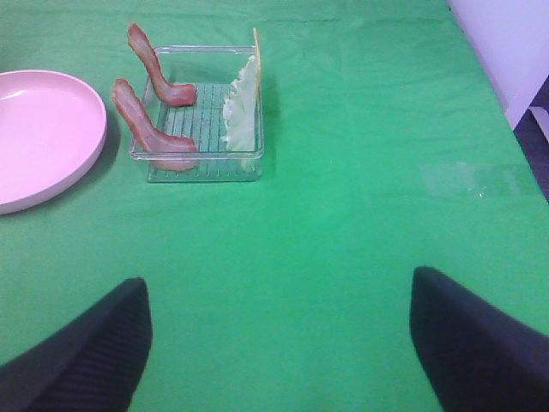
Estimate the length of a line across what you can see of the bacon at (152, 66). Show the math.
Actual span ≈ 10.3 cm
Edges: (128, 40), (189, 105)
Apparent span = √((189 − 128)² + (105 − 40)²) = 89 px
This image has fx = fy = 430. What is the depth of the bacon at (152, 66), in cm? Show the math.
Distance from the camera = focal length × actual span ÷ apparent span = 430 × 10.3 ÷ 89 = 49.8 cm
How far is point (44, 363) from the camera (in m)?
0.076
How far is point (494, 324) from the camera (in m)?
0.086
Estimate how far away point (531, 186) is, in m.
0.474
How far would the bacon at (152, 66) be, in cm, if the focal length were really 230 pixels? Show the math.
Distance from the camera = focal length × actual span ÷ apparent span = 230 × 10.3 ÷ 89 = 26.6 cm
